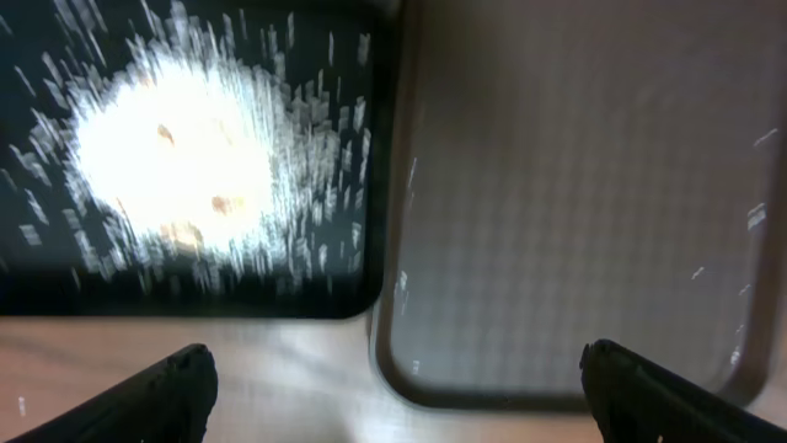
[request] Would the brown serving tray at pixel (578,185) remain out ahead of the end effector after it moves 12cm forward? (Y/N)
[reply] Y
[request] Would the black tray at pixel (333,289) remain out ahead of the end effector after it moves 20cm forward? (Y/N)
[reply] N
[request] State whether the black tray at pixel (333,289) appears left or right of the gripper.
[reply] left
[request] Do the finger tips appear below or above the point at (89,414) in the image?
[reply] above
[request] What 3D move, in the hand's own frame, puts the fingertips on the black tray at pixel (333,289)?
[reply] 4.0cm left / 8.0cm down / 14.1cm forward
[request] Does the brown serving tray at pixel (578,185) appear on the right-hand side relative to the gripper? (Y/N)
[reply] Y
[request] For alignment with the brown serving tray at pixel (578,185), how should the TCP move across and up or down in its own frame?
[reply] 12.5cm right / 2.6cm down
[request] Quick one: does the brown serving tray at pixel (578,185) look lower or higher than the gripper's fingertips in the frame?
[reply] higher
